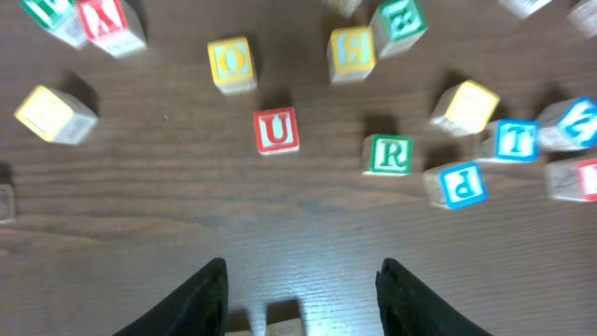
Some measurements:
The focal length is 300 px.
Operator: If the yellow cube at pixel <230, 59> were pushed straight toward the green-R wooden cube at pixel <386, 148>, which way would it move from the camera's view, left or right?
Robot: right
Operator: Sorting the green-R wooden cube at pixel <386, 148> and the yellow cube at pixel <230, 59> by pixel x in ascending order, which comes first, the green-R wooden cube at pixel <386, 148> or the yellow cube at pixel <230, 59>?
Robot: the yellow cube
